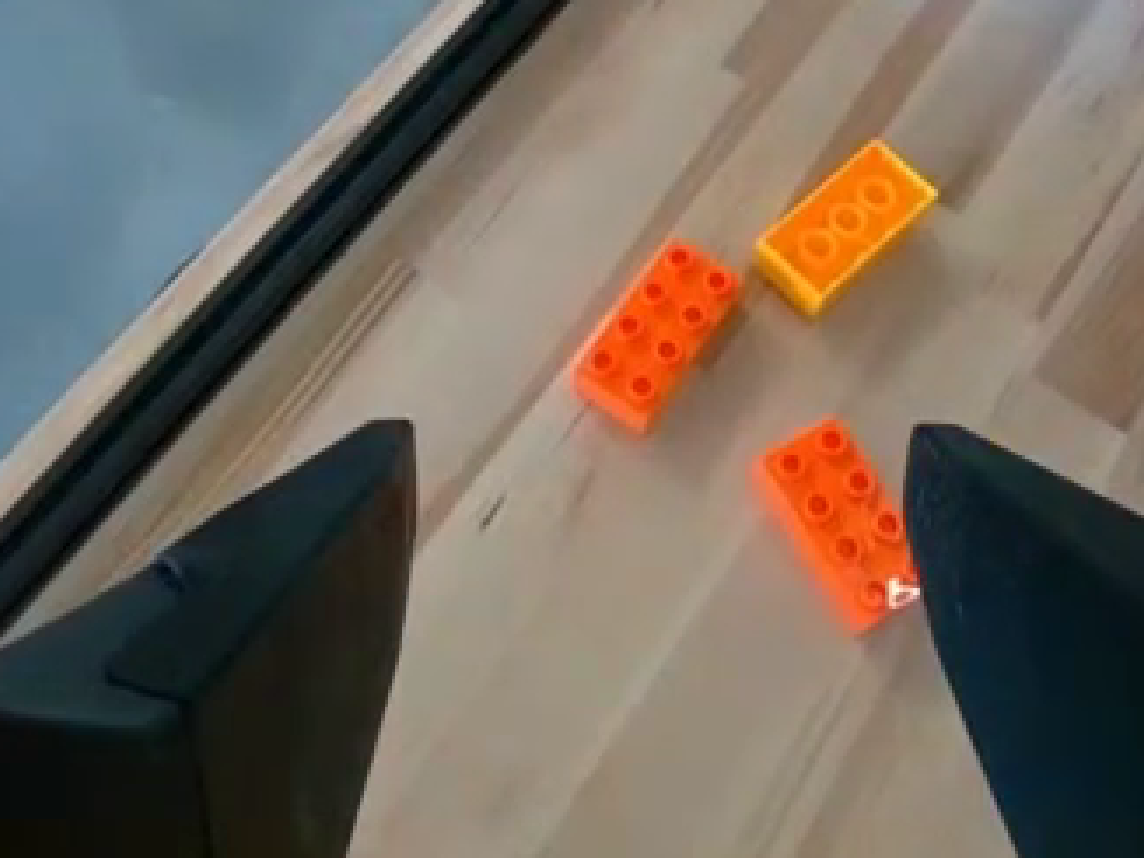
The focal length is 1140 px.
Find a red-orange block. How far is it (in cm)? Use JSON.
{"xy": [830, 506], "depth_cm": 36.9}
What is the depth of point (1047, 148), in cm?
45.1
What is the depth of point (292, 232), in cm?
42.2
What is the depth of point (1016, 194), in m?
0.443
